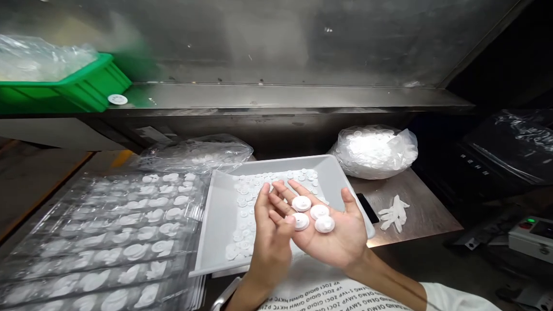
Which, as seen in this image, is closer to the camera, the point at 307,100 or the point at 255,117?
the point at 307,100

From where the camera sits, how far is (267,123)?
625mm

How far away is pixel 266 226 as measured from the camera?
0.183m

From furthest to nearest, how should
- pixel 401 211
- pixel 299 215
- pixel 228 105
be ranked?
1. pixel 401 211
2. pixel 228 105
3. pixel 299 215

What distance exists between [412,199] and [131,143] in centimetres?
114.2

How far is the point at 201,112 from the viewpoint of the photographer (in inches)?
16.10

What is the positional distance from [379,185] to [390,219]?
182mm

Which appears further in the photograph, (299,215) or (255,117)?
(255,117)

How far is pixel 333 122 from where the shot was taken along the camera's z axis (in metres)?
0.630

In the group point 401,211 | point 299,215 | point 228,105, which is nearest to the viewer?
point 299,215

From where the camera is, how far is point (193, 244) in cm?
43.9

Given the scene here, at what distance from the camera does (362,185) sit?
60.8cm

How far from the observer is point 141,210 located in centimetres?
46.6

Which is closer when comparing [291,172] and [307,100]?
[307,100]

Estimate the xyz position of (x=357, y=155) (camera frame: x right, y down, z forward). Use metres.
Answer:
(0.236, 0.001, 0.416)

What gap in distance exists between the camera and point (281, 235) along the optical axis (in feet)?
0.531

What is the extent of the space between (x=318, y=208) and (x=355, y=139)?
1.343 feet

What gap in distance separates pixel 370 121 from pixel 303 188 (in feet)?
1.985

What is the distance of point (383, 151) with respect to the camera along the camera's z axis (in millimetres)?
441

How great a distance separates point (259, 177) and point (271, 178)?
4.9 centimetres

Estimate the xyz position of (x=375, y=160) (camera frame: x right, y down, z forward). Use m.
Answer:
(0.291, 0.019, 0.408)

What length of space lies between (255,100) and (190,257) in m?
0.550

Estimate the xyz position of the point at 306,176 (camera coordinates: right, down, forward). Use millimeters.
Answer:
(130, 122, 640)
